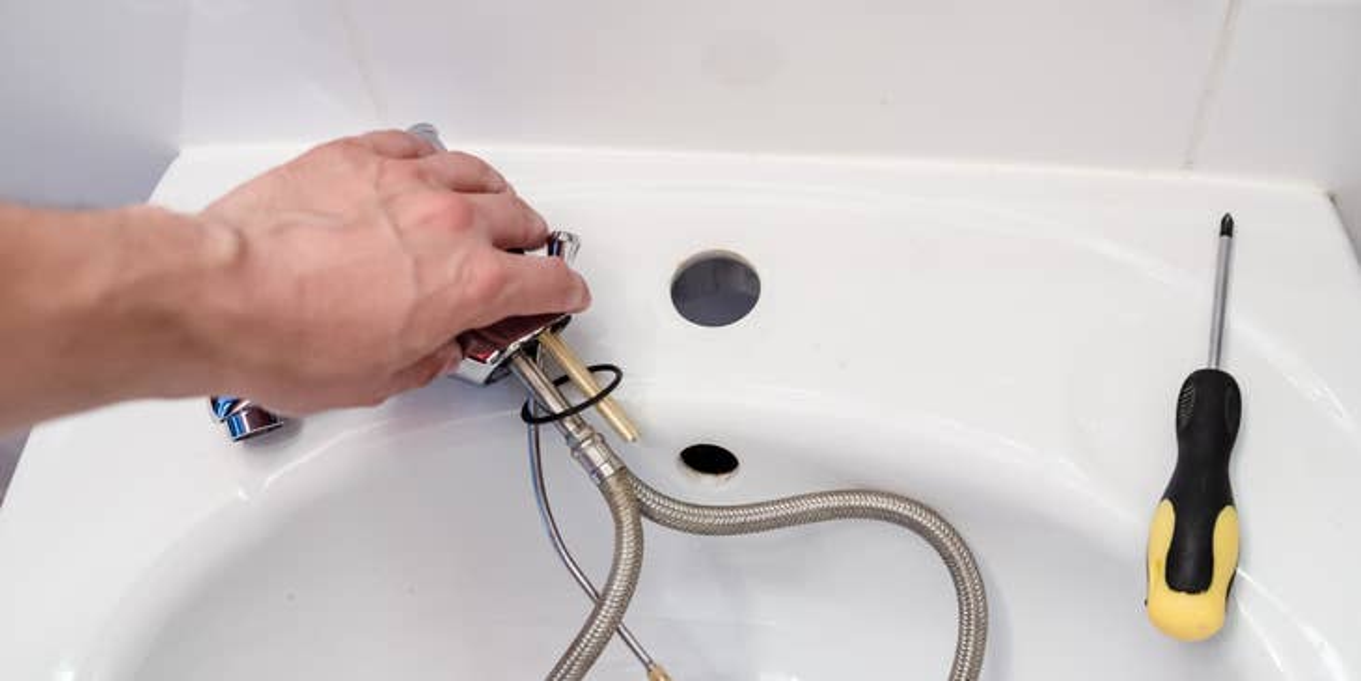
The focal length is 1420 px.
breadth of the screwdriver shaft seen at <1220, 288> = 5 millimeters.
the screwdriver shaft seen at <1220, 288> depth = 543 millimeters.
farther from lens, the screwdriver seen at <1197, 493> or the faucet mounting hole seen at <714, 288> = The faucet mounting hole.
